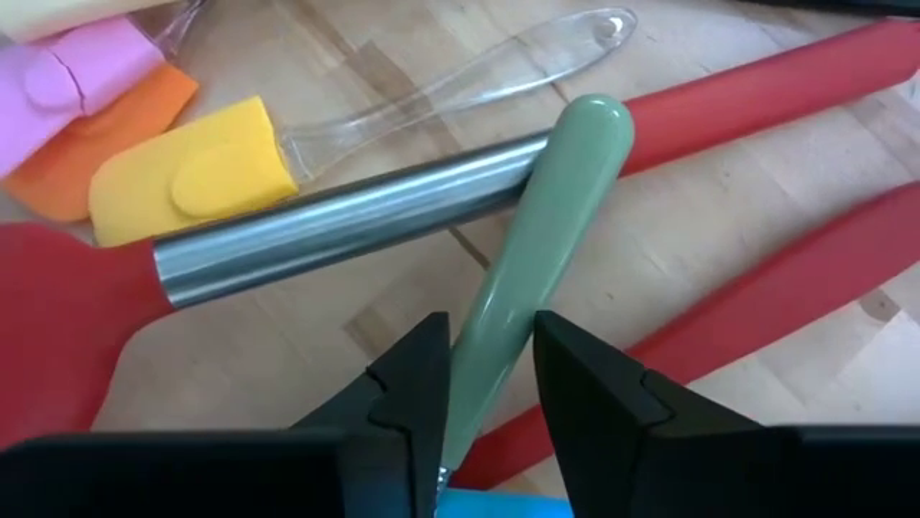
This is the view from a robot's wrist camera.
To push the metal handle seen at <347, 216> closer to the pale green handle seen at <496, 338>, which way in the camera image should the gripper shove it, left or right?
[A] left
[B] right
[B]
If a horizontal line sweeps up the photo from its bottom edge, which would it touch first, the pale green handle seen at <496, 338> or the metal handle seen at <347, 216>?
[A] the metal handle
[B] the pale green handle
[B]
